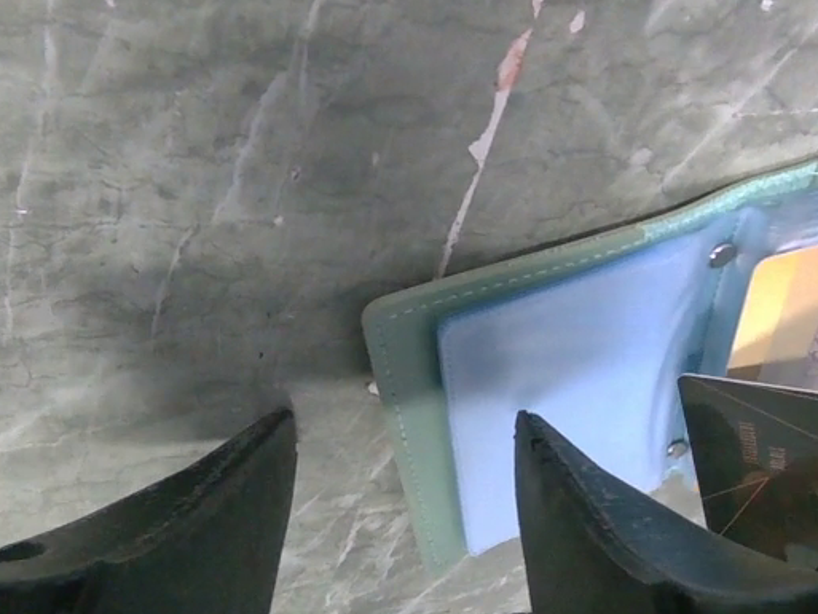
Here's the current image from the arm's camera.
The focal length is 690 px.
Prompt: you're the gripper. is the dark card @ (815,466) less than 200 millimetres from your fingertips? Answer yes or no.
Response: Yes.

